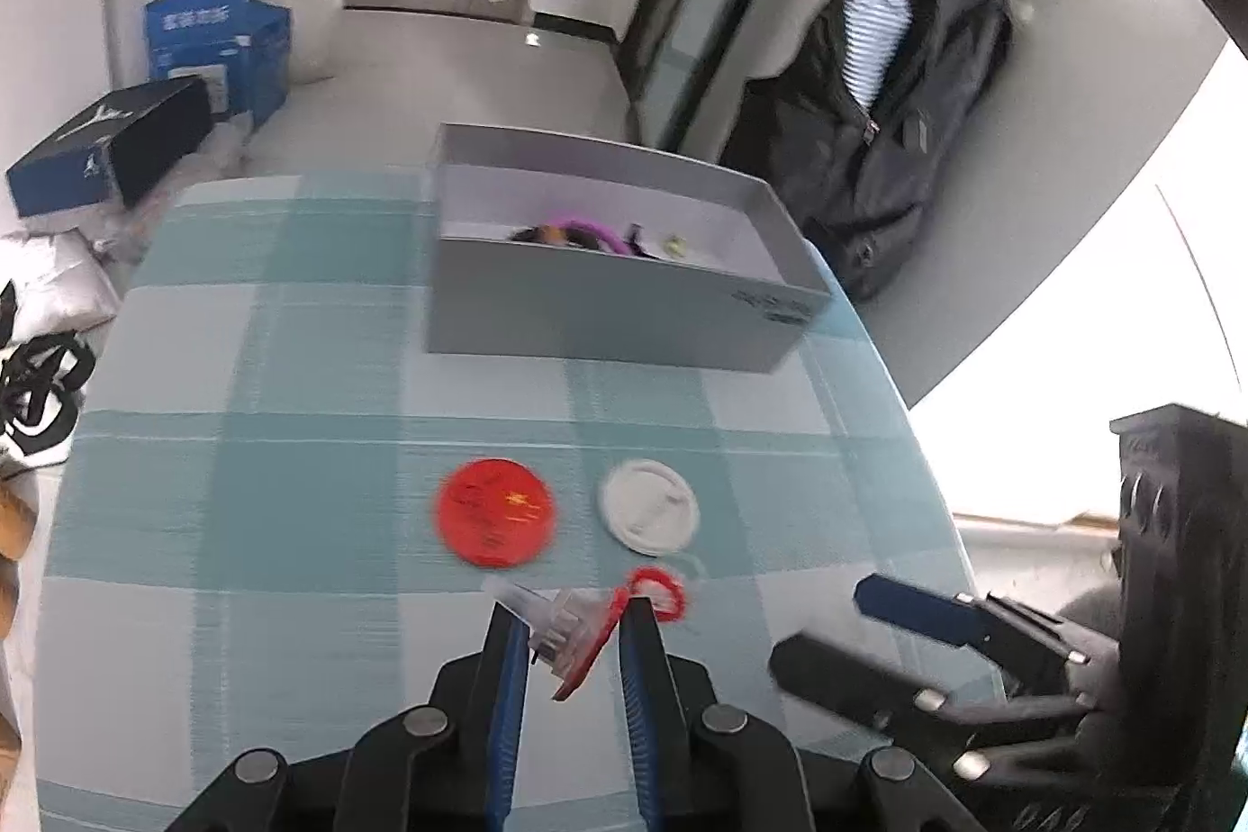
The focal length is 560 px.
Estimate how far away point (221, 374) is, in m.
0.197
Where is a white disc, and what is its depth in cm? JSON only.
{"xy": [648, 499], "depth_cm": 22.5}
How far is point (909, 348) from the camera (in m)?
0.484
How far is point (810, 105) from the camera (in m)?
0.381
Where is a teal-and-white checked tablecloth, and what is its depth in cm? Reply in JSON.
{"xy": [300, 497], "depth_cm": 18.6}
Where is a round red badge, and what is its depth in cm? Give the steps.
Pixel: (492, 509)
Edge pixels: (432, 513), (556, 513)
Apparent size = 556 - 432 = 124 px
Real size ≈ 4.5 cm
Distance from the camera = focal length × real size / apparent size = 560 × 4.5 / 124 = 20.3 cm
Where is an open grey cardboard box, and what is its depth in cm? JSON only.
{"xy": [617, 316], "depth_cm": 22.9}
